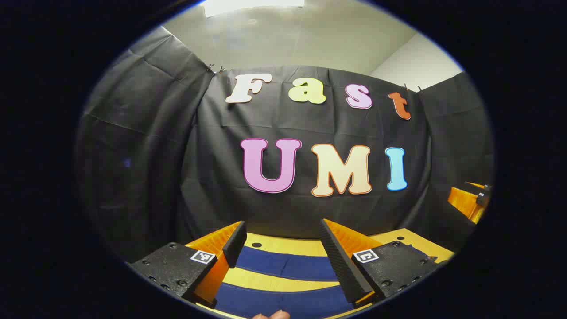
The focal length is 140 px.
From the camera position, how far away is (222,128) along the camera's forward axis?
77.8cm

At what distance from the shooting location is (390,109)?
0.722 metres

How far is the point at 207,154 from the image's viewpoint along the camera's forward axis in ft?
2.494

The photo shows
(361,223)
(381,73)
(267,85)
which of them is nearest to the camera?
(361,223)

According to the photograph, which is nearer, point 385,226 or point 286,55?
point 385,226

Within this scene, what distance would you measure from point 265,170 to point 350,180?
457mm

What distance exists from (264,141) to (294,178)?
27.6cm

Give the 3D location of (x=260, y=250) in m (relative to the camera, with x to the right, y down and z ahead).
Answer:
(-0.114, 0.487, 0.560)

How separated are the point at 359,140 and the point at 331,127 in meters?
0.187

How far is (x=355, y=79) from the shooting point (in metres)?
0.825

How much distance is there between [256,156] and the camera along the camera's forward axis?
29.18 inches

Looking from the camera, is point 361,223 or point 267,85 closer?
point 361,223

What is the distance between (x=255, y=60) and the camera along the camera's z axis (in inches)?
59.82

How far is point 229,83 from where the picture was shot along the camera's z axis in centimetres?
85.0

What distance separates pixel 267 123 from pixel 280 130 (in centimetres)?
9.4

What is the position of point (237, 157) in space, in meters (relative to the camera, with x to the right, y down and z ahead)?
(-0.258, -0.030, 0.759)

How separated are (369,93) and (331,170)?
73.4 centimetres

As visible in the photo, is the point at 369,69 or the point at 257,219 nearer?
the point at 257,219

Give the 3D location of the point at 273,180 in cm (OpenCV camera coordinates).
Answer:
(-5.2, 11.2, 72.0)

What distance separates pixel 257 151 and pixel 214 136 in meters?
0.296

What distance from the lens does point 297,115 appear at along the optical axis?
2.606ft

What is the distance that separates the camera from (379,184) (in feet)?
2.269

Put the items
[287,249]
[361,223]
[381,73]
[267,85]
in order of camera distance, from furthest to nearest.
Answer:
[381,73], [267,85], [361,223], [287,249]
